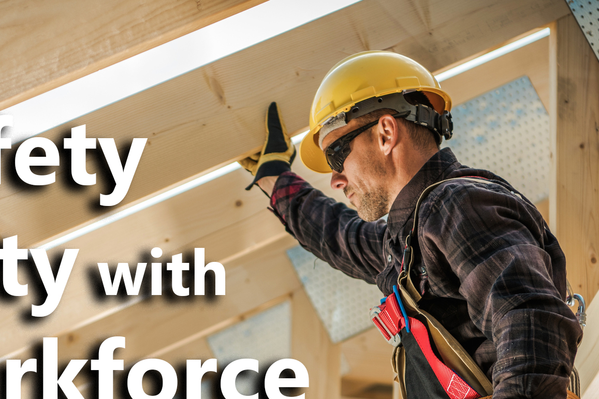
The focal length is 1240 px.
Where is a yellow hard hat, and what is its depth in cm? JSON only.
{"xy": [370, 96], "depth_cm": 272.2}
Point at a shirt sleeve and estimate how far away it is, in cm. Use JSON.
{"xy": [508, 298], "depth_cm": 226.0}
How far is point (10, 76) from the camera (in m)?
2.74
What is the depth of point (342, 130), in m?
2.76
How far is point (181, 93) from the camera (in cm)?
310.3
